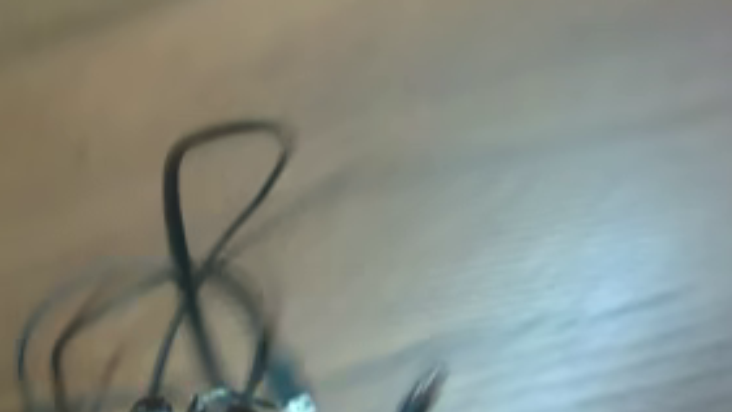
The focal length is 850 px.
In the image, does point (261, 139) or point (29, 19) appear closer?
point (261, 139)

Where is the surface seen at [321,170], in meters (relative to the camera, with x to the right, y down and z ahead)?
(-0.028, -0.021, 0.500)

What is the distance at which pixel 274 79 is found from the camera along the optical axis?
520 mm

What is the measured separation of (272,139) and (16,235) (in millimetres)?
194

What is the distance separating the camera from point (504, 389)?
0.452 m

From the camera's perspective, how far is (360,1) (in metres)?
0.515

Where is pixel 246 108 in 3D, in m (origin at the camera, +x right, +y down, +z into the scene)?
(-0.076, -0.061, 0.522)

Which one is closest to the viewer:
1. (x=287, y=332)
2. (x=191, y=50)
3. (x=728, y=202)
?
(x=728, y=202)

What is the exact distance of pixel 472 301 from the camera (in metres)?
0.464

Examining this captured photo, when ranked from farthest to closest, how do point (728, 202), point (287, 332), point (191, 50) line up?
1. point (191, 50)
2. point (287, 332)
3. point (728, 202)

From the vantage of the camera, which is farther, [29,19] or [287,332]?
[29,19]

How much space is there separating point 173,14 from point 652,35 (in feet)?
0.955

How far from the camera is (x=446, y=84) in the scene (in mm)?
491

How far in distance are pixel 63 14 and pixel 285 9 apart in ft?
0.546

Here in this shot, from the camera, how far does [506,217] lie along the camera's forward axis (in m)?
0.468

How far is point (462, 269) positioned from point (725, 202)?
0.422 feet

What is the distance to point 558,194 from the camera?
46.4cm

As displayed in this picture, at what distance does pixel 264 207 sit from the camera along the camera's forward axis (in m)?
0.505

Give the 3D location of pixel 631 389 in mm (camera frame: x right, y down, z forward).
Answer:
(122, 86, 437)

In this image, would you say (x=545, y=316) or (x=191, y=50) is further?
(x=191, y=50)

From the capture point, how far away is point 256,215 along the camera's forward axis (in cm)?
50.5

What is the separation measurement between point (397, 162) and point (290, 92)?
0.267 ft

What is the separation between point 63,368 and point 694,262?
36.2 cm
